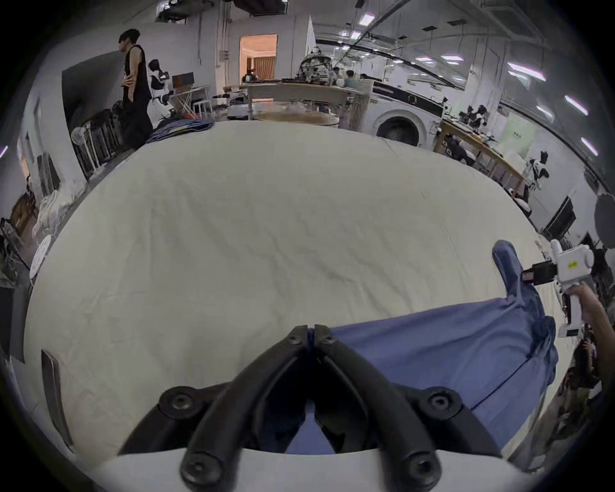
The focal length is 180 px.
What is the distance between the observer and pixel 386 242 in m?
0.263

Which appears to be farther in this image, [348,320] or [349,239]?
[349,239]

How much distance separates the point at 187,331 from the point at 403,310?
248mm

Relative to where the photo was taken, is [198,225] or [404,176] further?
[404,176]

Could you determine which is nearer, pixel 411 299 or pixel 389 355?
pixel 389 355

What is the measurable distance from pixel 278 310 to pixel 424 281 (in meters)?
0.203

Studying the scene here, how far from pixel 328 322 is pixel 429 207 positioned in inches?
13.68

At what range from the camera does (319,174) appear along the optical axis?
0.365m

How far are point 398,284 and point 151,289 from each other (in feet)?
1.040

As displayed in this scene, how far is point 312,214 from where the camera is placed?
280mm

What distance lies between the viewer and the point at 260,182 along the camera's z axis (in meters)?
0.323

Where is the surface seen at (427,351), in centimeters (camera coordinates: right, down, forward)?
(11.8, 10.4, 13.6)

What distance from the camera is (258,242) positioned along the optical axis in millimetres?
234

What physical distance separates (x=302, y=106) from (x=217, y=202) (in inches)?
65.37

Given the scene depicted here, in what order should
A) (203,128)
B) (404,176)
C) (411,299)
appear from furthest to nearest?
1. (203,128)
2. (404,176)
3. (411,299)

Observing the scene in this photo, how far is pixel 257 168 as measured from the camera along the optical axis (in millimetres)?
357

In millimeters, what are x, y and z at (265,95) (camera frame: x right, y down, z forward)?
(-314, -1104, 1016)

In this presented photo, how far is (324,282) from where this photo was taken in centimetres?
20.9

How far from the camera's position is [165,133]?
0.470m

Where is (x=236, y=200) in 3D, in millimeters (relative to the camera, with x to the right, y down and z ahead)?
(-118, -75, 280)

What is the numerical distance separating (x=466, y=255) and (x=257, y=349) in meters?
0.389

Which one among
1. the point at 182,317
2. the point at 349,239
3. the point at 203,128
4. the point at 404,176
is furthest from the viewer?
the point at 203,128

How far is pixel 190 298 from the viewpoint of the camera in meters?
0.173
